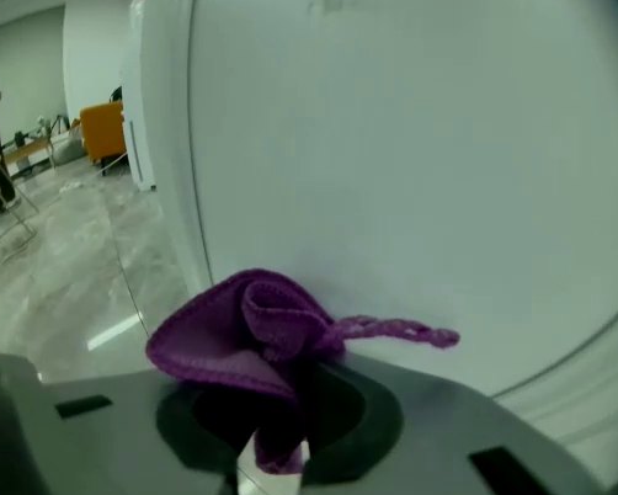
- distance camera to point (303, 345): 0.091 m.
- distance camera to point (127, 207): 0.657 m.
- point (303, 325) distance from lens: 0.092 m.
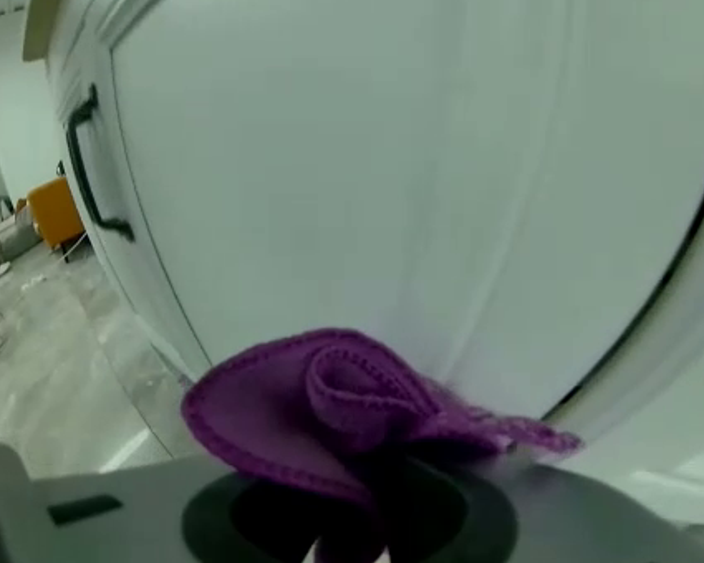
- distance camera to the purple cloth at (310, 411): 0.079 m.
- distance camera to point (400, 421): 0.083 m.
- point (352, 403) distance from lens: 0.080 m.
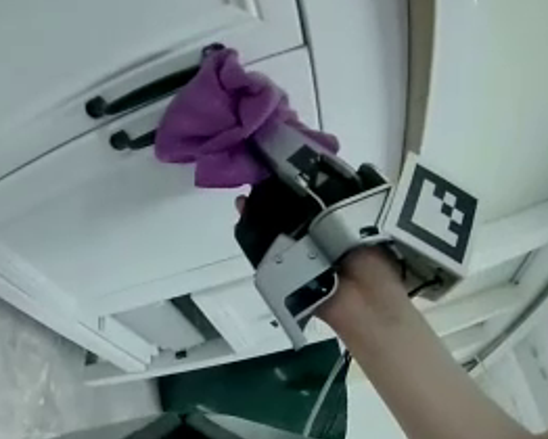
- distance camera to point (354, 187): 0.218 m.
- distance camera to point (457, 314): 2.616 m.
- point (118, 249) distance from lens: 0.359 m.
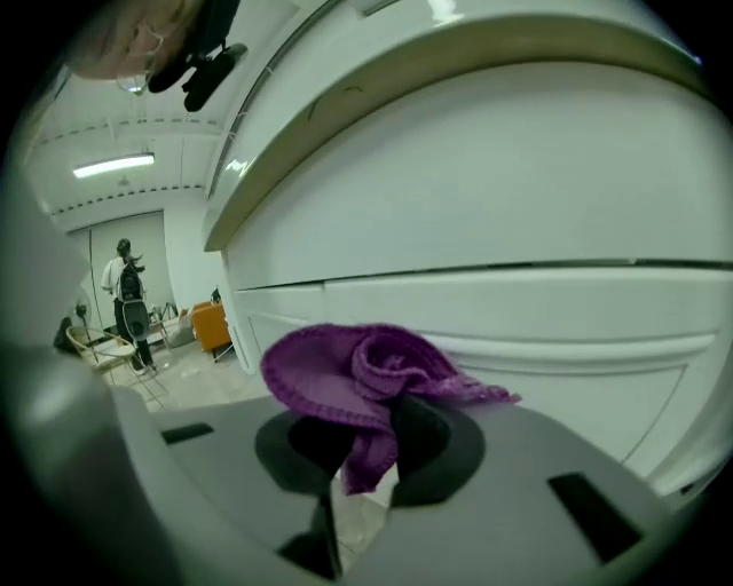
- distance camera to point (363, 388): 0.083 m.
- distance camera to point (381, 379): 0.083 m.
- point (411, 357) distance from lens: 0.090 m.
